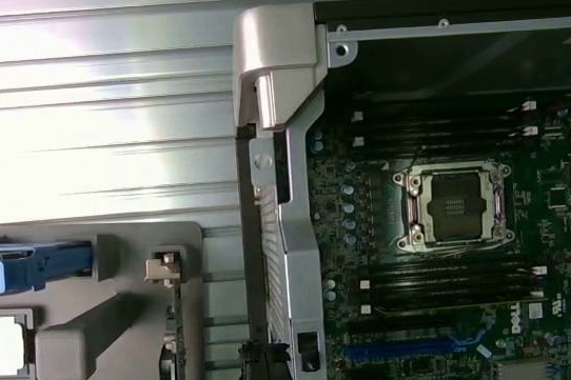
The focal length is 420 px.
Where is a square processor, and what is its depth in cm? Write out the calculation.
Pixel: (454, 201)
Edges: (403, 209), (504, 204)
Apparent span = √((504 - 403)² + (209 - 204)²) = 101 px
True span ≈ 8.5 cm
Distance = focal length · true span / apparent span = 420 · 8.5 / 101 = 35.3 cm
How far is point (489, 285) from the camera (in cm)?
34.7
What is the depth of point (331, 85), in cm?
29.4
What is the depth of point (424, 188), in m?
0.341
